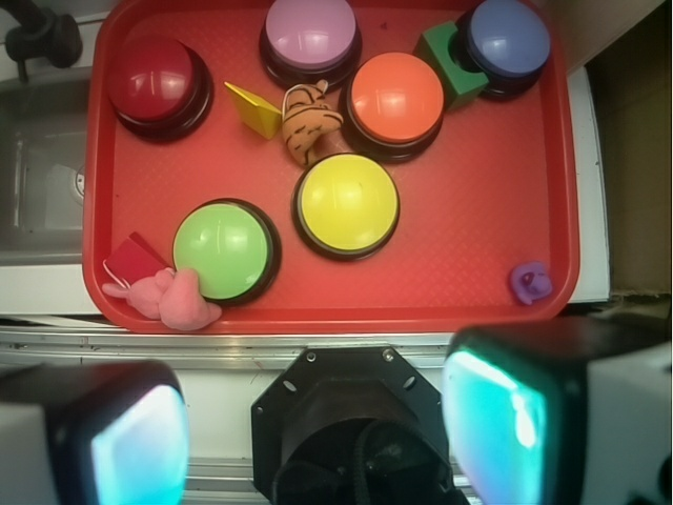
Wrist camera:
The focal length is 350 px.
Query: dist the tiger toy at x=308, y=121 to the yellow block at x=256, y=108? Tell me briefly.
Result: Straight line: 37 millimetres.
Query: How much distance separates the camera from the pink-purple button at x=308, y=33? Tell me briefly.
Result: Maybe 257 millimetres.
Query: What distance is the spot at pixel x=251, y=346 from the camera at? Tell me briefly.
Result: I'd estimate 280 millimetres.
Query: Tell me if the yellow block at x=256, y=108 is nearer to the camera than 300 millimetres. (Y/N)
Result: Y
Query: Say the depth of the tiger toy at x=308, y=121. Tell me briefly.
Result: Somewhere near 245 millimetres.
